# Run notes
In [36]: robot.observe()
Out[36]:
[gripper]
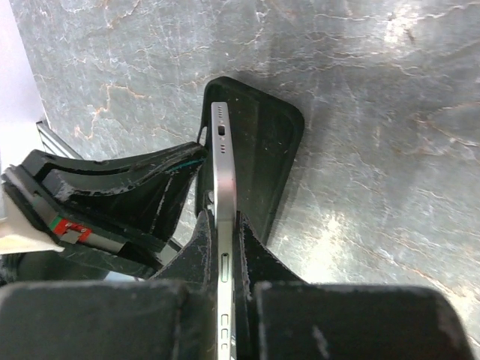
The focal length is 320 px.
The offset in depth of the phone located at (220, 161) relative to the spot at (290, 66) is -7.9cm.
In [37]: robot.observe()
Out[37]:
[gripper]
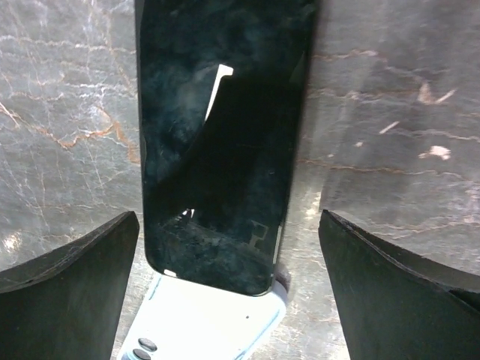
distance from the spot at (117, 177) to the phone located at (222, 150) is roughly 7.2cm
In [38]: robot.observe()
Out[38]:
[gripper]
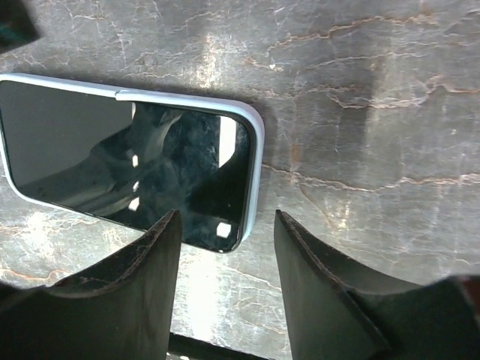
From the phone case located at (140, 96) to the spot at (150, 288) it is 9.7cm.
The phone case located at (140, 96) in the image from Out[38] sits 15.1cm from the camera.
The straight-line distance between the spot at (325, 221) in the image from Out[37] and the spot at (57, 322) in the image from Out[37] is 10.4cm.
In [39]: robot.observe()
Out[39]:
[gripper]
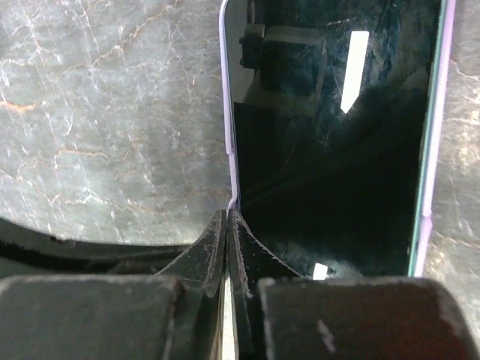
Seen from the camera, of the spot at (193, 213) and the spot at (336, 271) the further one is the spot at (193, 213).
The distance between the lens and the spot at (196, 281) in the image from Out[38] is 20.7cm.
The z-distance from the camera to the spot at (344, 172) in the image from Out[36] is 20.2cm.
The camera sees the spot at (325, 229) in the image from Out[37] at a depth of 14.0cm.
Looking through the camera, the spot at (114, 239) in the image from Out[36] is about 18.4cm away.
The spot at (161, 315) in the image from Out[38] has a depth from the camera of 10.2cm.
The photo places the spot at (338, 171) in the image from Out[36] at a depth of 20.4cm.
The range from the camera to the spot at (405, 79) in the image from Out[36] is 15.6cm.
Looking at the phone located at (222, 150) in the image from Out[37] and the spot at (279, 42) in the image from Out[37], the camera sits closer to the spot at (279, 42) in the image from Out[37].
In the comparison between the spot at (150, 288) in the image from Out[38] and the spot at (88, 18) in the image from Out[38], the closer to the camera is the spot at (150, 288) in the image from Out[38].
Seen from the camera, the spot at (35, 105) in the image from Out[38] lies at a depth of 16.9cm.
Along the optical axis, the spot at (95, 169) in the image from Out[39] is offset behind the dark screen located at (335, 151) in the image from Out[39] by 6.9cm.
